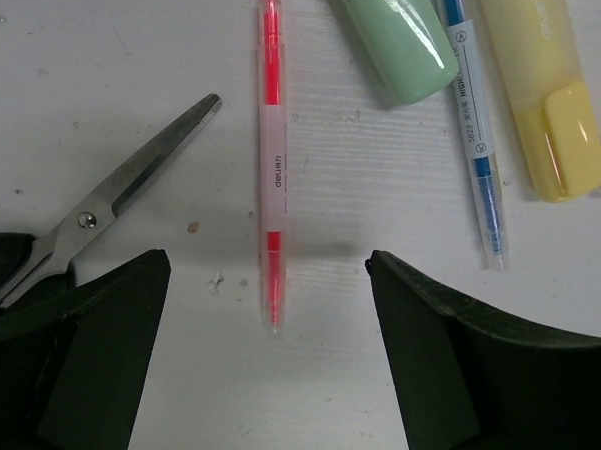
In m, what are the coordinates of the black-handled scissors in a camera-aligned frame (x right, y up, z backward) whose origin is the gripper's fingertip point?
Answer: [-0.101, -0.002, -0.010]
